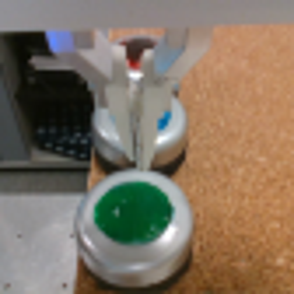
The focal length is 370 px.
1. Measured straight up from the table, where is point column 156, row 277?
0.8 inches.
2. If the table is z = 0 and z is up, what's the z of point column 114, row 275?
0.9 inches.
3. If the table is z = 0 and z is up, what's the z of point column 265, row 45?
0.0 inches.
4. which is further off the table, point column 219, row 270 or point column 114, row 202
Point column 114, row 202.
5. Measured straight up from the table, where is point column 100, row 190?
1.4 inches.
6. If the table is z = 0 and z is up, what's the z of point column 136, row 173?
1.5 inches.
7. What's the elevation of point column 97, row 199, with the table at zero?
1.4 inches.
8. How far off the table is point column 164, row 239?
1.4 inches.
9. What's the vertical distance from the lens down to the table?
8.5 inches.
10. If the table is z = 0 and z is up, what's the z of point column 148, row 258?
1.3 inches.
